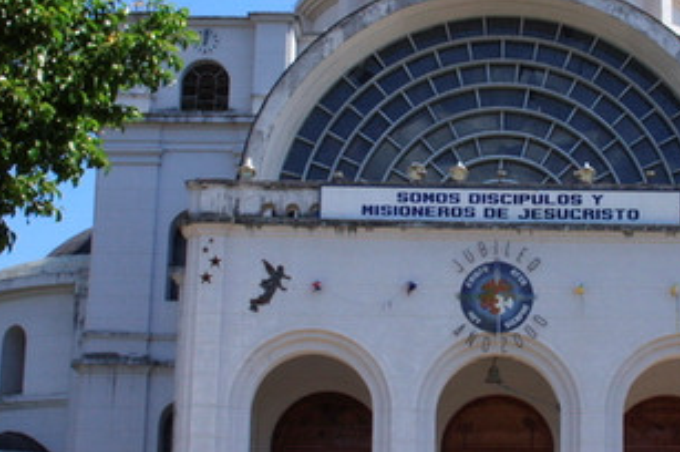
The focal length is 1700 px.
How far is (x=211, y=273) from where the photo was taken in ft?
97.4

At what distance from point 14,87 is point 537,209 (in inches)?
613

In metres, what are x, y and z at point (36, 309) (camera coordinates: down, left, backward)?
(1.88, 6.87, -39.54)

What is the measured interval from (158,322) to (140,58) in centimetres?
1914

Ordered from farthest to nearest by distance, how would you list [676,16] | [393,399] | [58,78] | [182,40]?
[676,16] → [393,399] → [182,40] → [58,78]

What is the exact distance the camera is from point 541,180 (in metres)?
33.6

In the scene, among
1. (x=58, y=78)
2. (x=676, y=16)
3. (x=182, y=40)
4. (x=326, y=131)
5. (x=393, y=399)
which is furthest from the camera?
(x=676, y=16)

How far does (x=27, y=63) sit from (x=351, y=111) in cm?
1935

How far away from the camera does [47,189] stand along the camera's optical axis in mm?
16995

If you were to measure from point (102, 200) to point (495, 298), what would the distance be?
10850mm

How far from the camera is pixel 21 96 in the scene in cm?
1530

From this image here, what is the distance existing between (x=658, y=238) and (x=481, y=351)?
12.0 ft

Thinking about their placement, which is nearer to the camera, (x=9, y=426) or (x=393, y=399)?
(x=393, y=399)

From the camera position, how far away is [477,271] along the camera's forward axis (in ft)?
96.6

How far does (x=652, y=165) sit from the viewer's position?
110ft

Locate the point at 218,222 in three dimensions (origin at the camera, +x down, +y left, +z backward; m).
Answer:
(-0.06, 2.09, -29.66)

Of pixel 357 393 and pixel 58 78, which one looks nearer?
pixel 58 78

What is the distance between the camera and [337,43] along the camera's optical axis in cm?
3395

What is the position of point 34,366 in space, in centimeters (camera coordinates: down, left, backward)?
(316, 685, -3919)

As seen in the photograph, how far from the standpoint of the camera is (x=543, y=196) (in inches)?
1164

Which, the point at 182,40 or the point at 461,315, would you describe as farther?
the point at 461,315

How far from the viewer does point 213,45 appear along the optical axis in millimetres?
37613

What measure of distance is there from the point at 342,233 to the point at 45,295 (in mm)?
11984
